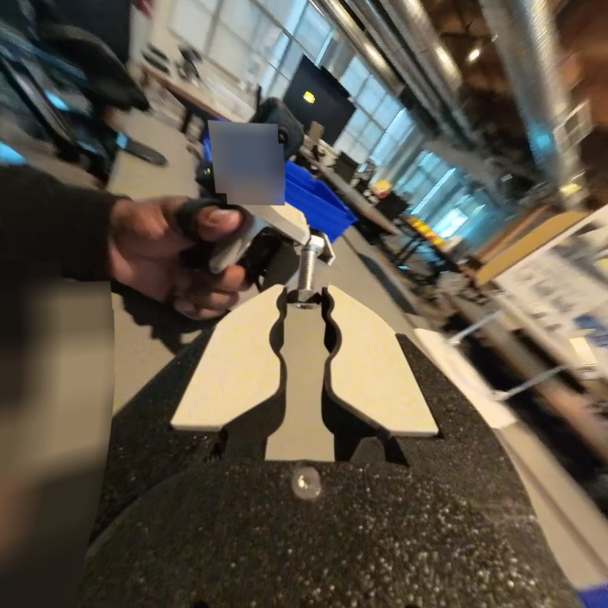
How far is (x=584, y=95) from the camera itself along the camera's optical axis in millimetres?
3393

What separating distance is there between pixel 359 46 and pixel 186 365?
7.07 m

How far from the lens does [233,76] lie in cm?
483.5

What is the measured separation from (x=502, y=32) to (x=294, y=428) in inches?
159.30

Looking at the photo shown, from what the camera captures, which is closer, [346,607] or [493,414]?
[346,607]

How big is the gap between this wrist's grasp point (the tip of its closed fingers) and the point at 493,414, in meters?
0.55

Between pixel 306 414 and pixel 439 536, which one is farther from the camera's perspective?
pixel 306 414

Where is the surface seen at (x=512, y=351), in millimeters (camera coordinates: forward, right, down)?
(1586, 1295, 298)

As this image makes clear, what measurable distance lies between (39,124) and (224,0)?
639.9 centimetres

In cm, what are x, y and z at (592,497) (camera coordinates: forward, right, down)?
(148.2, 167.7, 112.7)

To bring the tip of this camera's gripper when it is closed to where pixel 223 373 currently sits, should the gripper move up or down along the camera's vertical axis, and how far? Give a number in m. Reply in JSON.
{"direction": "down", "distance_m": 0.031}

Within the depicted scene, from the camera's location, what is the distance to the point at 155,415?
64mm

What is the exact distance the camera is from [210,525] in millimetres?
43

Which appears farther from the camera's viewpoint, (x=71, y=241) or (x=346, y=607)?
(x=71, y=241)

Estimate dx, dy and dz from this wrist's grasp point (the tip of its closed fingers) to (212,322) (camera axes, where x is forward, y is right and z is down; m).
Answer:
(0.111, -0.091, 0.029)

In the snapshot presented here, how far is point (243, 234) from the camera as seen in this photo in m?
0.15

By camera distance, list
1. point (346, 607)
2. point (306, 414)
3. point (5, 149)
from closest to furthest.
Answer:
point (346, 607) < point (306, 414) < point (5, 149)

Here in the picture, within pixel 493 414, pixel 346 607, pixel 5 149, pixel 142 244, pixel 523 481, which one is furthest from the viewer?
pixel 5 149

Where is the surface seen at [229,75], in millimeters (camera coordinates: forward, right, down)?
(4841, -1415, -4342)

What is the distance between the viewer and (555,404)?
125.4 cm

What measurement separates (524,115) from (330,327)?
499.3cm

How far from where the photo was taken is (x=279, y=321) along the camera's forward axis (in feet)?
0.32

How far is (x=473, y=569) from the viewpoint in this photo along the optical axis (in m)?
0.04

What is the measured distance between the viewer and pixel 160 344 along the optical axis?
0.21m

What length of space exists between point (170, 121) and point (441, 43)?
14.914ft

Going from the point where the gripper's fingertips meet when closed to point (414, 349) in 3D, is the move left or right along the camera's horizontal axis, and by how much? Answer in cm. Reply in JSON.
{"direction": "right", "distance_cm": 3.6}

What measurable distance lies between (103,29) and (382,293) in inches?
99.73
